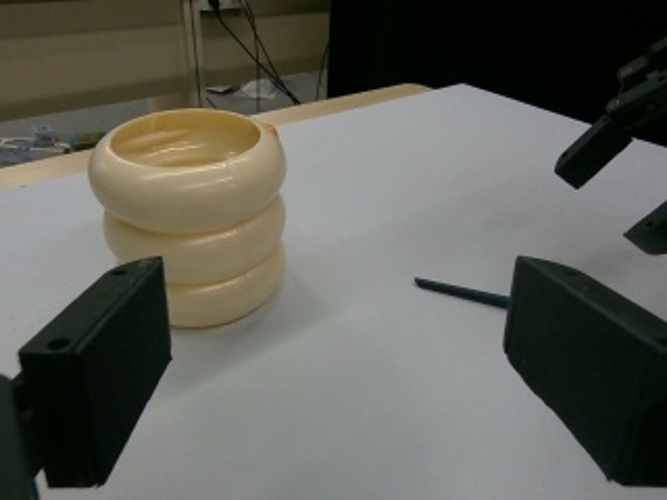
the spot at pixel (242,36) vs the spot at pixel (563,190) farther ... The spot at pixel (242,36).
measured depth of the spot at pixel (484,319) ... 28.3 cm.
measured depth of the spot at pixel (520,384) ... 24.4 cm.
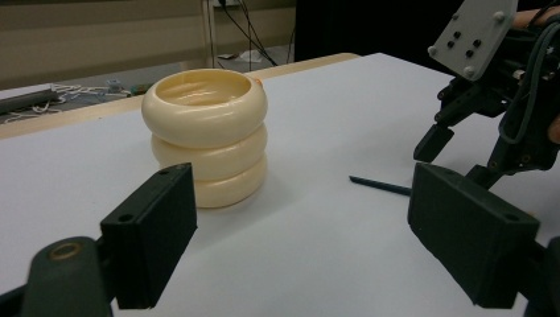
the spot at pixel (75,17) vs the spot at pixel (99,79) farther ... The spot at pixel (99,79).
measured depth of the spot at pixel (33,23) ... 119.1 cm.
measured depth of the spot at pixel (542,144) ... 20.3 cm.
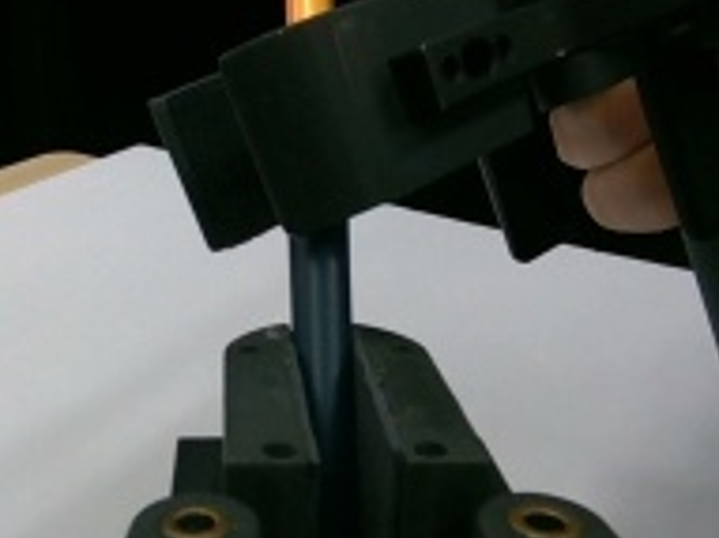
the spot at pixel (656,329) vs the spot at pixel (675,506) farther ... The spot at pixel (656,329).
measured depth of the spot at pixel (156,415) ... 34.3 cm.
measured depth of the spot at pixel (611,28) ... 13.1 cm.
